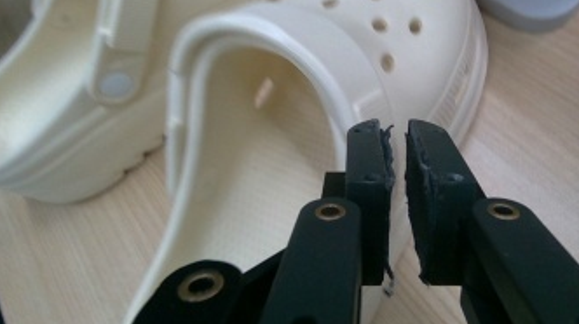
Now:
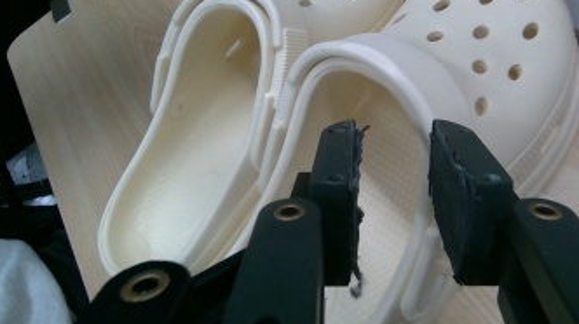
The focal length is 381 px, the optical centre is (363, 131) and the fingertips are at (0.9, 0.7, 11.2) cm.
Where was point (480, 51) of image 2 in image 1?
[377, 9]
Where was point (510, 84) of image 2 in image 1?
[412, 38]
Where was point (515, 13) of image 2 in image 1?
out of view
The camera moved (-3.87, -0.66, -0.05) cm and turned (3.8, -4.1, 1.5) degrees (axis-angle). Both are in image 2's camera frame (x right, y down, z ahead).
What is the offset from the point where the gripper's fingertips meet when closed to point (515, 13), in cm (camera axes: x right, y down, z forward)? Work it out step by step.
Same point in image 1: out of view, so can't triangulate
Depth by eye ≈ 17.2 cm
Right of the camera = (x - centre x) · depth / focal length = (515 - 363) · 17.2 / 381 = 6.9 cm
Down from the camera = (y - centre y) · depth / focal length = (13 - 131) · 17.2 / 381 = -5.3 cm
Offset = (right, down, depth) - fingertips = (6.9, -5.3, 17.2) - (0.9, 0.7, 11.2) = (6.0, -6.0, 6.0) cm
Between the fingers? no
